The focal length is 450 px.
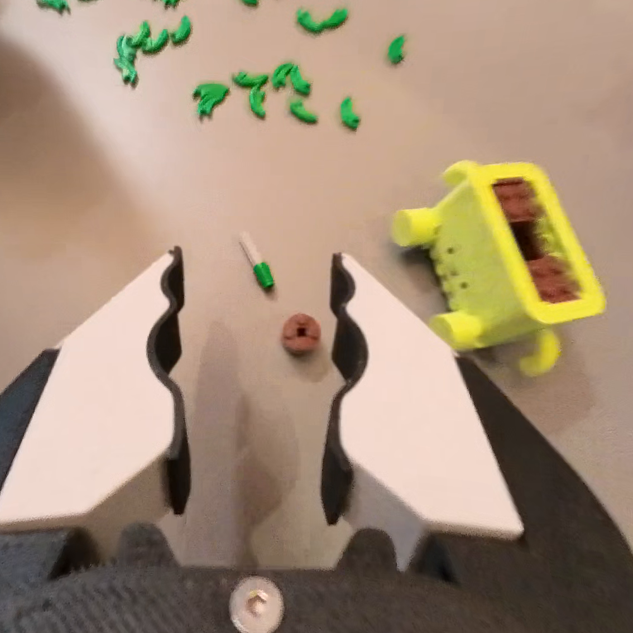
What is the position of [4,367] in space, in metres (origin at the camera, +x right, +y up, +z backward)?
(-0.134, -0.022, -0.178)

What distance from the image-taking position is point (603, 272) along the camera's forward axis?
229 mm

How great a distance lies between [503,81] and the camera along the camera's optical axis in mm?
252

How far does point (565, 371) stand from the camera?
0.699 feet

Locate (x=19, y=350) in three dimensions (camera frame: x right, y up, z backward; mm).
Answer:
(-129, -15, -180)

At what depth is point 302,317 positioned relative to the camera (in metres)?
0.190

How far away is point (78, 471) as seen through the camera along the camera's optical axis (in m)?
0.065

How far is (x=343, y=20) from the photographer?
0.248 metres

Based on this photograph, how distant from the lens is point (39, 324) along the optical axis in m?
0.184

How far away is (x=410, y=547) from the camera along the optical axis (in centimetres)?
6.9

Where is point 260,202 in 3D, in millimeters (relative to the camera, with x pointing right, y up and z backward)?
(-29, 56, -214)

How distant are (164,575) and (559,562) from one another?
50 millimetres

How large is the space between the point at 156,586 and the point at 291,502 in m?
0.138

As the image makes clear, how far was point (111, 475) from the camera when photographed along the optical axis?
65mm
